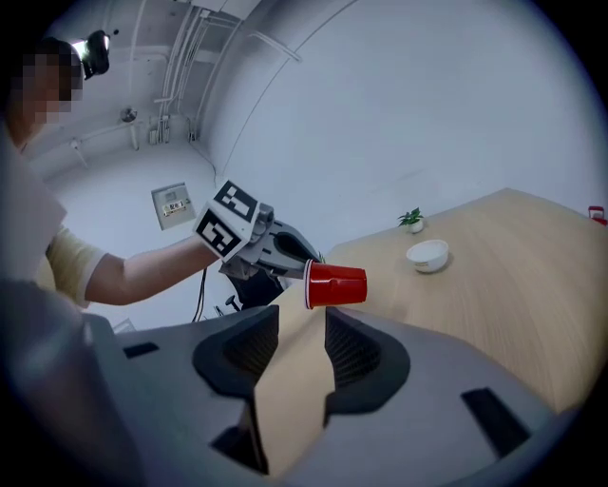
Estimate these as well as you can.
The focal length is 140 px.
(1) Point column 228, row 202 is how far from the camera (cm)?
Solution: 15.5
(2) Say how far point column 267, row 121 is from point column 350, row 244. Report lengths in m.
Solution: 1.173
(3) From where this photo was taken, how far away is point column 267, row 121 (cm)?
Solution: 97.9
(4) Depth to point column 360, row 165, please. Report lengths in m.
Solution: 0.727
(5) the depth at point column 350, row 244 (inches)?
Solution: 31.9
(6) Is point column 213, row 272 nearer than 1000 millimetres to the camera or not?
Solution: no
